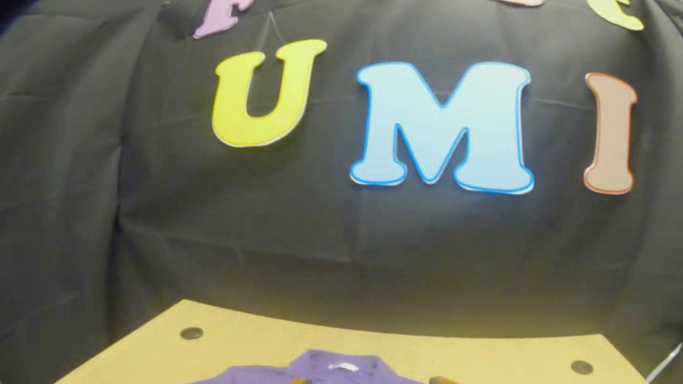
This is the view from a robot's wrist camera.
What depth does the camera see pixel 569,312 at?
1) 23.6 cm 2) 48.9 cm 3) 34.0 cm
2

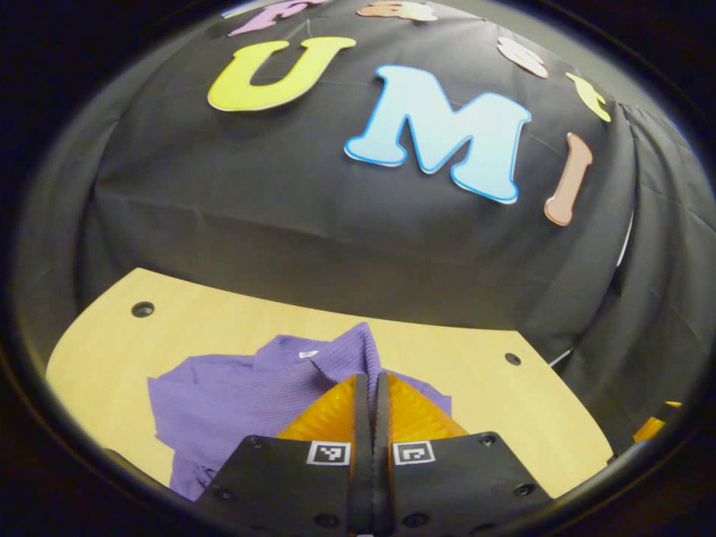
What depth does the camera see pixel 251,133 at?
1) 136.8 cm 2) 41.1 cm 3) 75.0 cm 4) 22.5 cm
2

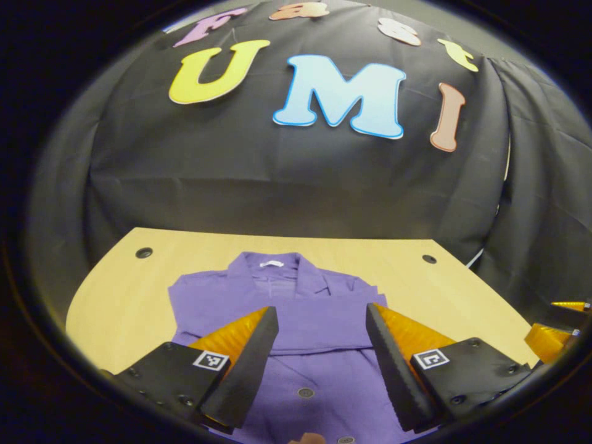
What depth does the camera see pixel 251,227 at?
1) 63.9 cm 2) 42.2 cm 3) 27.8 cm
1

